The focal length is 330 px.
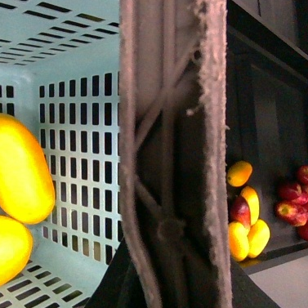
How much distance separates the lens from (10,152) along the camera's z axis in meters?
0.281

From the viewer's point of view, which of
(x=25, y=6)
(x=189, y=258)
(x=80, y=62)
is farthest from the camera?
(x=80, y=62)

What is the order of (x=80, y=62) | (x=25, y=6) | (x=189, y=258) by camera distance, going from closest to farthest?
(x=189, y=258)
(x=25, y=6)
(x=80, y=62)

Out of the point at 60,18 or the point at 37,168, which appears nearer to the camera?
the point at 60,18

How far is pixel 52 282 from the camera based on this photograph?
1.006 ft

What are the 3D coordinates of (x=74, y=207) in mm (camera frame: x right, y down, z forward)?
(-81, 54, 325)

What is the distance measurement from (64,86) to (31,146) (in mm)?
68

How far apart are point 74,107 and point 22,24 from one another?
4.28 inches

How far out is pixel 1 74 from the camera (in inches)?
12.51

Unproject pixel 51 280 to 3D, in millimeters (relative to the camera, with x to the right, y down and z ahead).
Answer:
(-98, 121, 309)

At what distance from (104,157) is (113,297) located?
0.237m

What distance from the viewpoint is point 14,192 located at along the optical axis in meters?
0.284

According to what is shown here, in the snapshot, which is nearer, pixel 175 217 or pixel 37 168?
pixel 175 217

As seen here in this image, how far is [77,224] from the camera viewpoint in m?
0.324

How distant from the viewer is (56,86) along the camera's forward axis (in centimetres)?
32.6

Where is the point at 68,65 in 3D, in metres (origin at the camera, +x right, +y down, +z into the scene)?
(-0.081, -0.084, 0.300)

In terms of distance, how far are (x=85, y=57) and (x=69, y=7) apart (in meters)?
0.093

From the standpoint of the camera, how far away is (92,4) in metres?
0.189

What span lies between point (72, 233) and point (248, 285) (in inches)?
11.28

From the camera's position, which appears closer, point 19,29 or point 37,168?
point 19,29

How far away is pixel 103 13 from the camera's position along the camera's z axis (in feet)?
0.664

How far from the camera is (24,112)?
1.123ft

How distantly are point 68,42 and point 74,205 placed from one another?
159mm
